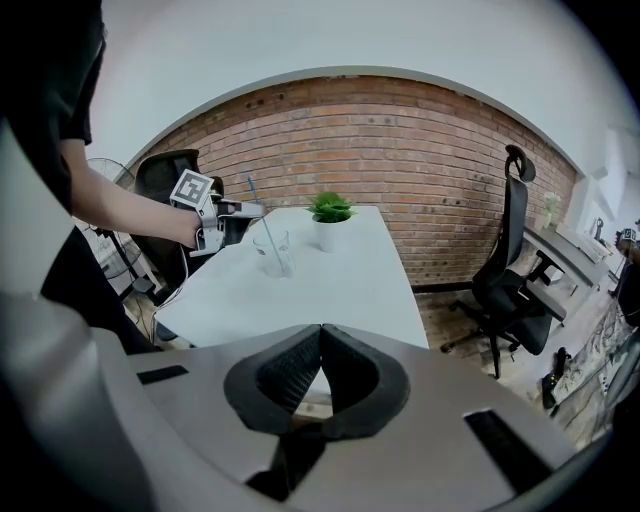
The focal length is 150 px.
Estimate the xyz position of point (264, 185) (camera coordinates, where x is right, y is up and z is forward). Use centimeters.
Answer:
(-34.3, 41.1, 85.1)

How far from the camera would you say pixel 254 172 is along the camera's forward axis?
31.98 inches

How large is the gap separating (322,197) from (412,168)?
0.669 m

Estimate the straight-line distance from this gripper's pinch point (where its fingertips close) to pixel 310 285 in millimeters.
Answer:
231

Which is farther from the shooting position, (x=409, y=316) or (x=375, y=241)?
(x=375, y=241)

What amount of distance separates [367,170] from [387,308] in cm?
73.9

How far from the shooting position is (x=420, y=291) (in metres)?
1.148

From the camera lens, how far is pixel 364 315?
25.9 centimetres

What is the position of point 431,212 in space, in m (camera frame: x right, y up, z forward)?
(0.688, 0.249, 0.799)

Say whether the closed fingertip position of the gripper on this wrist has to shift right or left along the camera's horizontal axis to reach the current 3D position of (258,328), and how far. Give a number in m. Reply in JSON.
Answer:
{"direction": "left", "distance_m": 0.108}

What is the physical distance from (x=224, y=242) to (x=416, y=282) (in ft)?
4.309

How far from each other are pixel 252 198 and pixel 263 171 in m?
0.193

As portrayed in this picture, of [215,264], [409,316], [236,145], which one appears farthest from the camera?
[236,145]

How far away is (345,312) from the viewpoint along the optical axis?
0.270m

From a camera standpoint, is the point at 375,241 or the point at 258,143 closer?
the point at 375,241

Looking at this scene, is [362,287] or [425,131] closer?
[362,287]

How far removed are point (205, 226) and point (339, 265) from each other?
1.028 ft

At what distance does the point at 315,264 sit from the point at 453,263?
1210 millimetres

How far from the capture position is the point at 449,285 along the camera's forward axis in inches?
42.62

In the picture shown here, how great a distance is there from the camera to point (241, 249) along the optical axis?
1.656 ft

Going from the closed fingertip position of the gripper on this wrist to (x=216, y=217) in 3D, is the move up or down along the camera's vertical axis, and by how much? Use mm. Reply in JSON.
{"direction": "up", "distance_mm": 119}

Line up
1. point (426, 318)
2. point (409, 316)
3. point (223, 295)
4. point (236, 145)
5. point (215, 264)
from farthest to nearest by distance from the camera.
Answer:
point (426, 318) → point (236, 145) → point (215, 264) → point (223, 295) → point (409, 316)

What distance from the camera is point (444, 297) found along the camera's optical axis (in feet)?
3.609

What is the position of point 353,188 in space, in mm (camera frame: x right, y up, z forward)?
(186, 361, 804)

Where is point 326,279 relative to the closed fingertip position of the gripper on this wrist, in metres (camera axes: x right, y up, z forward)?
(0.021, -0.010, 0.242)

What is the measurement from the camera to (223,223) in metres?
0.291

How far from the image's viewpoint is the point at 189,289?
1.113 feet
